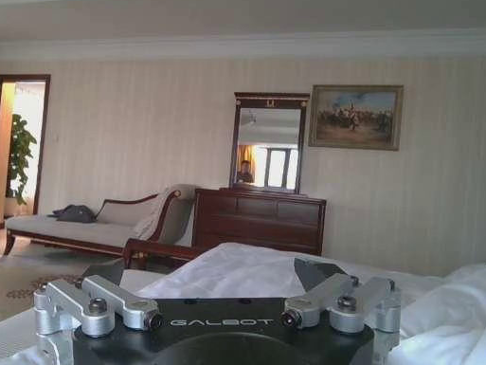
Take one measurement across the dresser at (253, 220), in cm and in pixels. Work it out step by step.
Physical size ≈ 108.2 cm
Edges: (195, 217), (323, 224)
Size in pixels = √((323 − 195)² + (224 − 217)²) = 128 px
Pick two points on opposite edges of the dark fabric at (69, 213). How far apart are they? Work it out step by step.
Physical size ≈ 43.7 cm
Edges: (53, 213), (93, 213)
Size in pixels = 93 − 53 = 40 px
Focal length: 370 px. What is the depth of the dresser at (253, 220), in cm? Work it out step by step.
Depth = focal length × physical size / size in pixels = 370 × 108.2 / 128 = 312.8 cm
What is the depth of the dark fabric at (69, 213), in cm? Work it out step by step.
Depth = focal length × physical size / size in pixels = 370 × 43.7 / 40 = 404.2 cm
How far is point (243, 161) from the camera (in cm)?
364.4
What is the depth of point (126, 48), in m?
4.057
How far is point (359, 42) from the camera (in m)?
3.402
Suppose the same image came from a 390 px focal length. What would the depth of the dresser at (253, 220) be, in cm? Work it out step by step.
Depth = focal length × physical size / size in pixels = 390 × 108.2 / 128 = 329.7 cm
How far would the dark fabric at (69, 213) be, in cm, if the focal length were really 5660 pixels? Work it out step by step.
Depth = focal length × physical size / size in pixels = 5660 × 43.7 / 40 = 6183.6 cm
